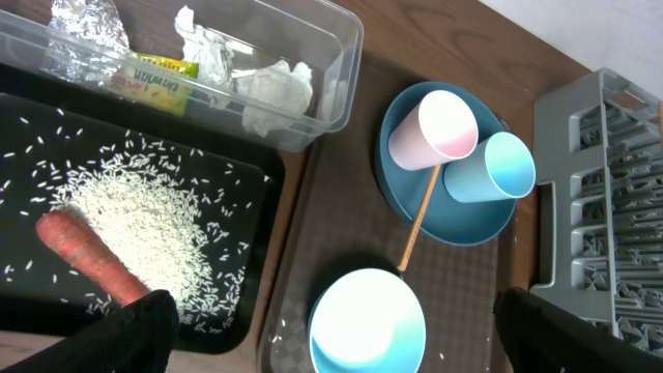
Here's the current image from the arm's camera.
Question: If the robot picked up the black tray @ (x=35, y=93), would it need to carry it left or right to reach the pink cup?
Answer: right

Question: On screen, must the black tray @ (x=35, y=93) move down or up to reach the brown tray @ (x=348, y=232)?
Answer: down

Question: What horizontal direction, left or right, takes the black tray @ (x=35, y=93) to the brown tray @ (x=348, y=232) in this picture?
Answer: right

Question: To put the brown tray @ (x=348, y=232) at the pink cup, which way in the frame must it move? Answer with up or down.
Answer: up

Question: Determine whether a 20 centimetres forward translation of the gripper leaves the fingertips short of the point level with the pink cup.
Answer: yes

